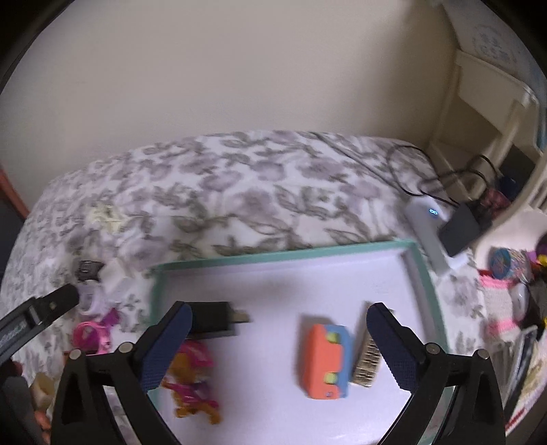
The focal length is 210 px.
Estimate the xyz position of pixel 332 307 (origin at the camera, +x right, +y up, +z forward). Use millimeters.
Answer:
(57, -68, 203)

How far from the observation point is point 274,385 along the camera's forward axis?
0.164 meters

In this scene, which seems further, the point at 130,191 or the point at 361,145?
the point at 361,145

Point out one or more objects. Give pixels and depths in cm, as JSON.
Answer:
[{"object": "black charger plug", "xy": [214, 320], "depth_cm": 16.3}, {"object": "shallow tray", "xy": [280, 258], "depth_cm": 21.5}]

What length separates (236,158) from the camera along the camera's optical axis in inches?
13.55

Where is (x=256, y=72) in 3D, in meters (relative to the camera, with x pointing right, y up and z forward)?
(-0.041, 0.333, 0.315)

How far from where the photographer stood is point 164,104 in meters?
0.350

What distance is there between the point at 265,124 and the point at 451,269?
42.8cm

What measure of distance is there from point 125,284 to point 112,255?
7.8 centimetres

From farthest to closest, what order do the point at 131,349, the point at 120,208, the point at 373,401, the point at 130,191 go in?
the point at 130,191 → the point at 120,208 → the point at 373,401 → the point at 131,349

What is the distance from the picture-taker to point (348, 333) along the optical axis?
171 mm

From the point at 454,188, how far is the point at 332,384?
0.435 meters

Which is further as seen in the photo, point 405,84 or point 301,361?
point 405,84

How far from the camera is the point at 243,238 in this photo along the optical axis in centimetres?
25.4

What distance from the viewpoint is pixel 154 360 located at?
63 mm

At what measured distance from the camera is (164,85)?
12.36 inches

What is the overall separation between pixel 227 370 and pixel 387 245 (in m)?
0.212

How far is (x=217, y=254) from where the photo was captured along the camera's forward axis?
245mm
